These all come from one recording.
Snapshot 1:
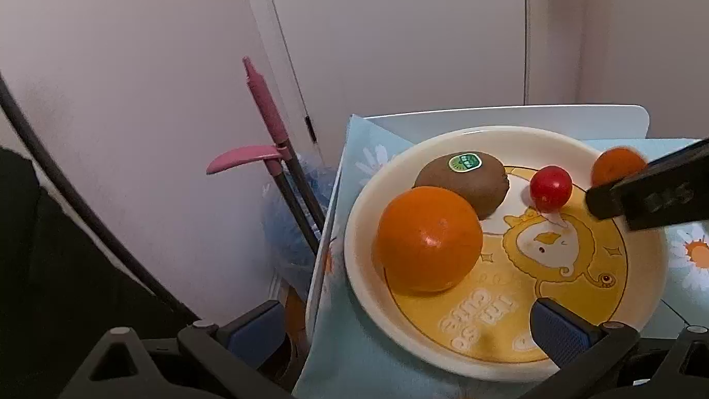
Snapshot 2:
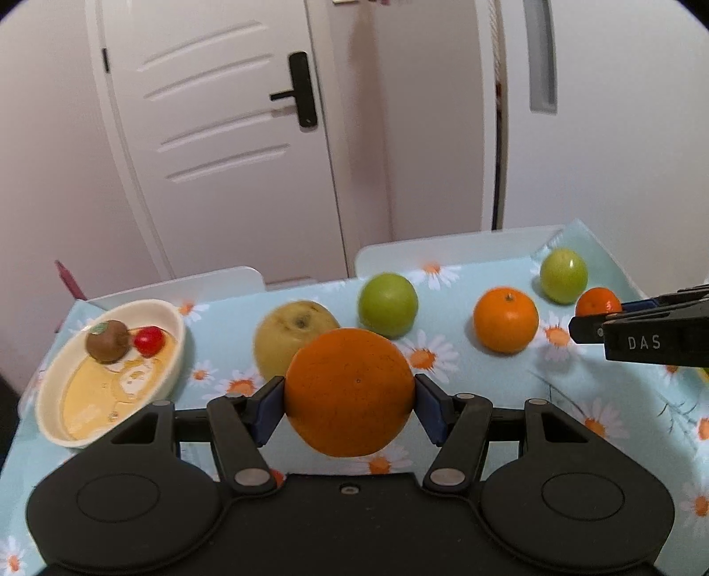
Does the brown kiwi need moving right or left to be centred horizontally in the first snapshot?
left
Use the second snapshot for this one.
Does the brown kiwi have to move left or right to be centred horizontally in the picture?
right
